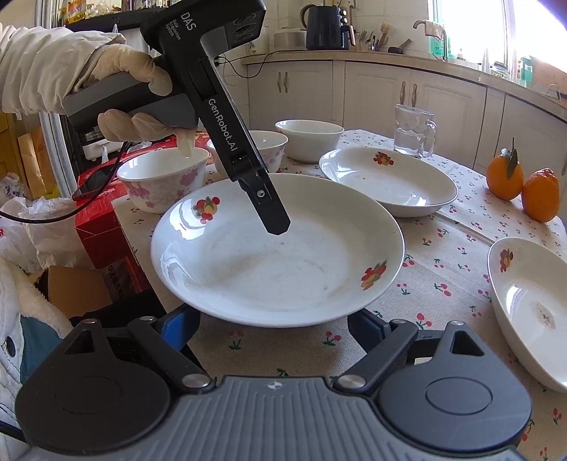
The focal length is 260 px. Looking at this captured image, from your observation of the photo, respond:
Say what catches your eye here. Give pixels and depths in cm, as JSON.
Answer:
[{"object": "bench", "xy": [443, 262], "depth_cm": 21.1}]

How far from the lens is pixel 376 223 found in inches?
6.86

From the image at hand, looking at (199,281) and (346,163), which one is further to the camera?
(346,163)

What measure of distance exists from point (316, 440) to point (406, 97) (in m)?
1.35

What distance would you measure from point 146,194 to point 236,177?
0.14 metres

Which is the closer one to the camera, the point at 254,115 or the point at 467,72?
the point at 467,72

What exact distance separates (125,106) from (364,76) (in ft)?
4.32

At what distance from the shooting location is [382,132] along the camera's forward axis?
118.6cm

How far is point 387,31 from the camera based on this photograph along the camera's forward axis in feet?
3.85

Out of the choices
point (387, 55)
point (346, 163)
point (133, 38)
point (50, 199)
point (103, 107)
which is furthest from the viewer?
point (133, 38)

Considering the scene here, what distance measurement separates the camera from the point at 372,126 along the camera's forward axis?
1.22 metres

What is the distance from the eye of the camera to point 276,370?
139 millimetres

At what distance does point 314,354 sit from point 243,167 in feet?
0.39

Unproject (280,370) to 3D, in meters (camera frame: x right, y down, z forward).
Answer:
(0.004, 0.073, 0.139)

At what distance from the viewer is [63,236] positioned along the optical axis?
1.811 feet

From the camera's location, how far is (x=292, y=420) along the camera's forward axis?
0.147 ft

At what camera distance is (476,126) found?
80.0 centimetres

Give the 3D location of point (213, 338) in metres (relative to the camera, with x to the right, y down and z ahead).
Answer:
(-0.038, 0.059, 0.155)
